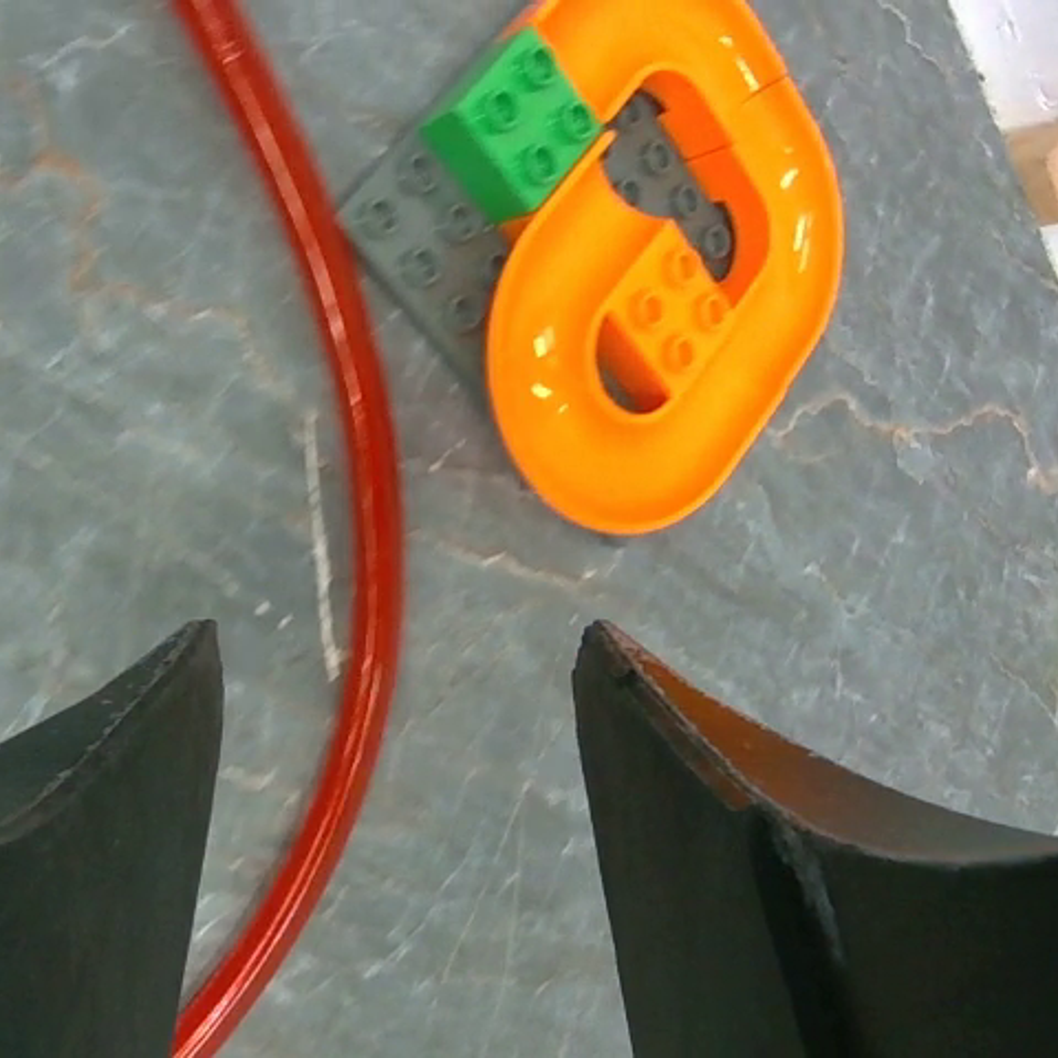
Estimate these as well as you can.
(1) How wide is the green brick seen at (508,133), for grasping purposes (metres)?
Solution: I'd put it at 0.035 m.
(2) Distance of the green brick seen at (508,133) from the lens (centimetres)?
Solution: Estimated at 22.7 cm.
